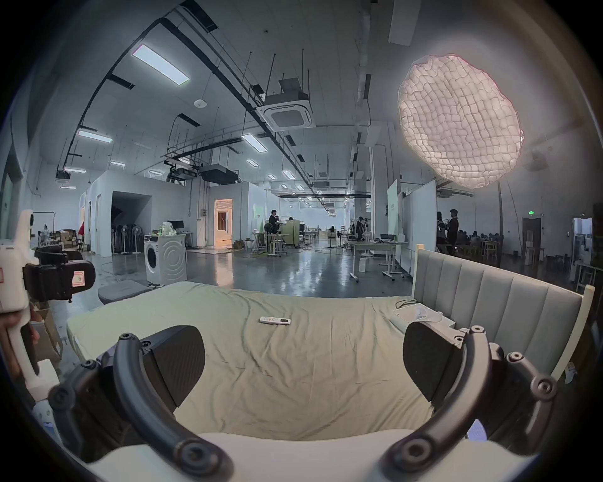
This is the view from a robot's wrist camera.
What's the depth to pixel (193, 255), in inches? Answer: 216.2 inches
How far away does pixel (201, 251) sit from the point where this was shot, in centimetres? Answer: 627.6 centimetres
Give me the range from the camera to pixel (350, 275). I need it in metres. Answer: 3.690 metres
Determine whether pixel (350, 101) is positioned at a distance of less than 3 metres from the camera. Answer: No
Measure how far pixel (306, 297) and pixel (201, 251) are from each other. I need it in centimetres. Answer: 641.2 centimetres
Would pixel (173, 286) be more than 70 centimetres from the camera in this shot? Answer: Yes
